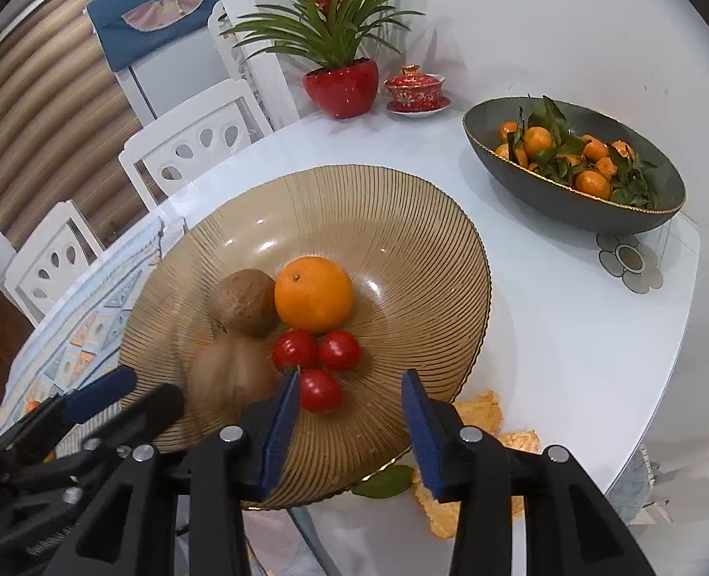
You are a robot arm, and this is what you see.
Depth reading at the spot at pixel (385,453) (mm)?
About 144 mm
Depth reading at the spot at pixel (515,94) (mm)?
About 362 mm
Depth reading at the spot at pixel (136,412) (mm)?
About 87 mm
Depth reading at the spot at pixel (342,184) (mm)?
About 260 mm
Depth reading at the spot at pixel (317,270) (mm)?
About 204 mm
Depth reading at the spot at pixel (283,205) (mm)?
About 277 mm
